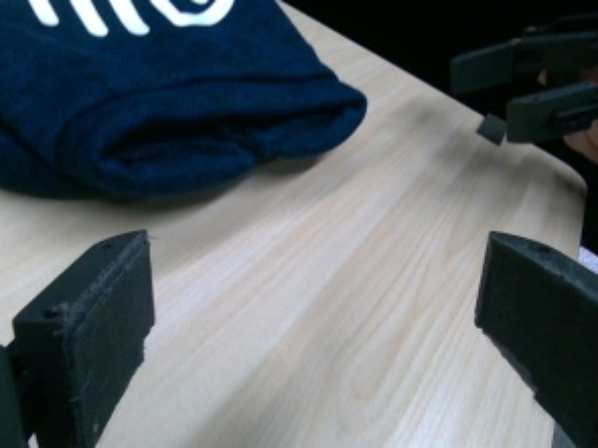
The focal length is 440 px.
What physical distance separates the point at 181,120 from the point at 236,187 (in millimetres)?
54

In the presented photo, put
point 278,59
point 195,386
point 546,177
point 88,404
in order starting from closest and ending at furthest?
point 88,404 → point 195,386 → point 278,59 → point 546,177

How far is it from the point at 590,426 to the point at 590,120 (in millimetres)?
201

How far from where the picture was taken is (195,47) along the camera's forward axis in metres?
0.22

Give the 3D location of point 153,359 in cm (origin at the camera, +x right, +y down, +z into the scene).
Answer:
(-4.9, 4.5, 14.4)

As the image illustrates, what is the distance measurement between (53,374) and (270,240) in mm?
142

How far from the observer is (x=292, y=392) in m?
0.15

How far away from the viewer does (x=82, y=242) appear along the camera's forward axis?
0.545 feet

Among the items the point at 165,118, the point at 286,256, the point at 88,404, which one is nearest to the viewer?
the point at 88,404

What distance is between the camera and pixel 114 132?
152mm

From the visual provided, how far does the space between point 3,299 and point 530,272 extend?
0.503 ft

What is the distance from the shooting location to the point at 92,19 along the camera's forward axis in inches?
8.08

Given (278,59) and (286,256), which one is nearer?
(286,256)

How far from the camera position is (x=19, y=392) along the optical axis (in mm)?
57

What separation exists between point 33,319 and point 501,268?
83 millimetres

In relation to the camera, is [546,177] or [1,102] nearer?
[1,102]

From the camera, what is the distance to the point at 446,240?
244 mm

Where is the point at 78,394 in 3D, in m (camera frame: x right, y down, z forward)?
(-0.033, 0.025, 0.063)

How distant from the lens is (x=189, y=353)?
0.491 ft

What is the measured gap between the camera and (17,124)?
152mm

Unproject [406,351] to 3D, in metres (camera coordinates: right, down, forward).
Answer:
(0.044, 0.052, 0.182)

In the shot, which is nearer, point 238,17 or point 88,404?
point 88,404

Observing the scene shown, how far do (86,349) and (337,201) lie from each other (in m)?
0.18
